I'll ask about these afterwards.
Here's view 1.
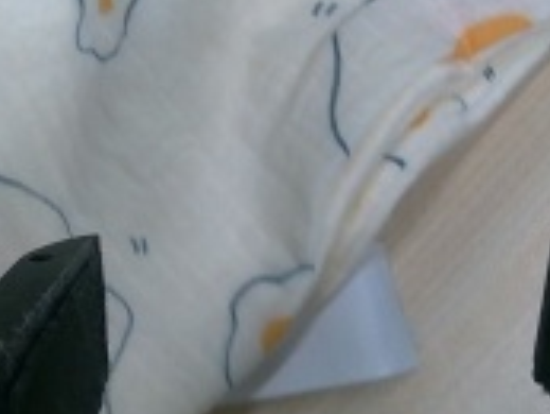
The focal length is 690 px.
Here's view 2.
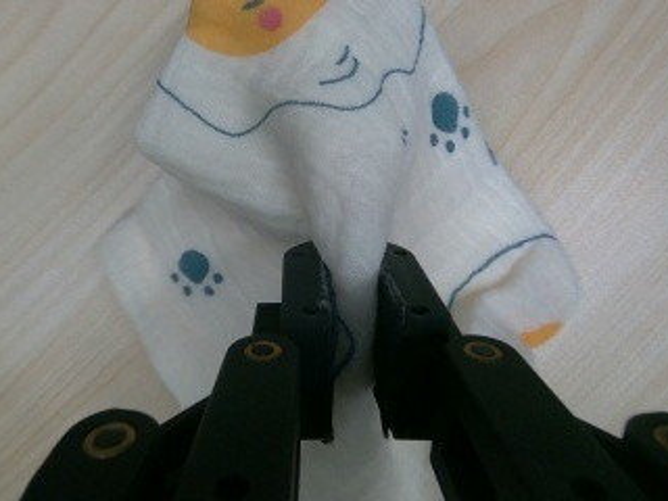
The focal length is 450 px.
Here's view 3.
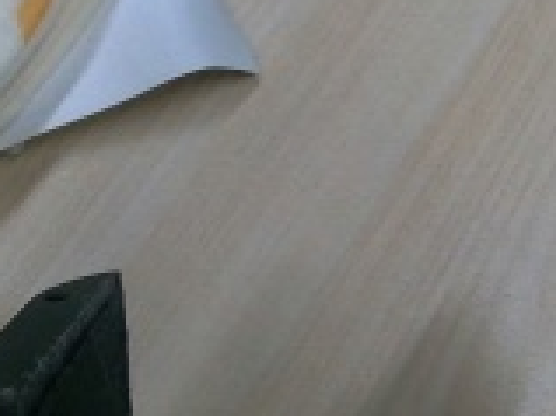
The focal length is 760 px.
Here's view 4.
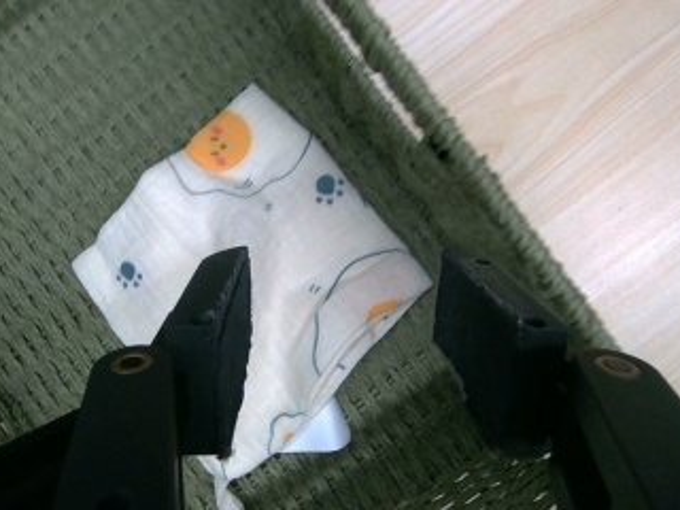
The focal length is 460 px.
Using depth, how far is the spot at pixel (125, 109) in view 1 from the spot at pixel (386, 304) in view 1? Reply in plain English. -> Approximately 7.1 cm.
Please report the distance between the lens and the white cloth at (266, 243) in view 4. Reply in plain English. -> 23.1 cm or so.
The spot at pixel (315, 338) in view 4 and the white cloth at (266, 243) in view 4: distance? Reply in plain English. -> About 5.4 cm.
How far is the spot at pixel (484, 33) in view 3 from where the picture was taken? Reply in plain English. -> The depth is 14.4 cm.
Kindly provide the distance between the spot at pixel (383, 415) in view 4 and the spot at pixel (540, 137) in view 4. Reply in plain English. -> Around 17.2 cm.
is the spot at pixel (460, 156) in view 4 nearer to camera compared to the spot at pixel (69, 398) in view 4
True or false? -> true
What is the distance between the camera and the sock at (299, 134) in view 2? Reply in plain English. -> I'd say 9.5 cm.
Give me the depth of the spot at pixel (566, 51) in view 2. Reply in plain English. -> Depth: 15.3 cm.
